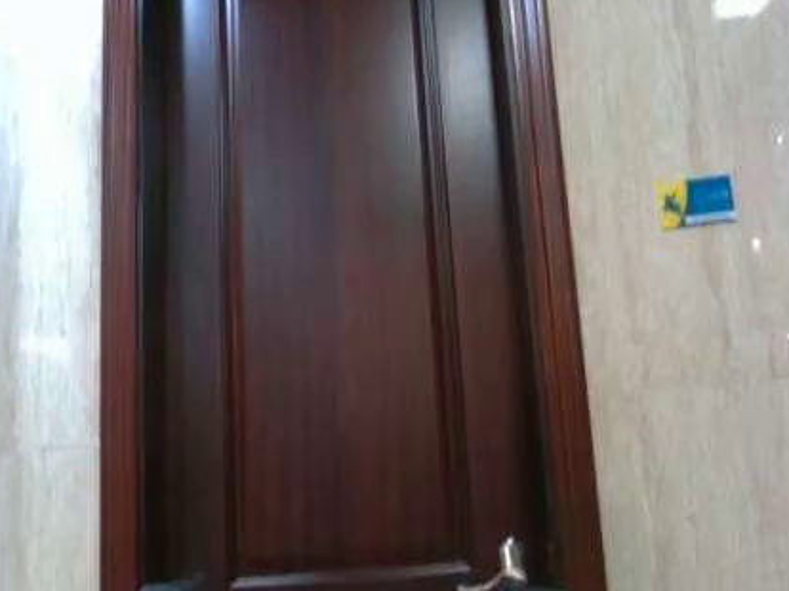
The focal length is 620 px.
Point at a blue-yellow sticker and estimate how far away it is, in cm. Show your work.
Pixel: (692, 203)
Endpoints: (660, 207), (732, 198)
Size in the image = √((732 - 660)² + (207 - 198)²) = 73 px
Real size ≈ 11.9 cm
Depth = focal length × real size / size in the image = 620 × 11.9 / 73 = 101.1 cm
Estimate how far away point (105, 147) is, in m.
1.15
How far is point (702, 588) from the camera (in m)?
0.96
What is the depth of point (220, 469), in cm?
116.4
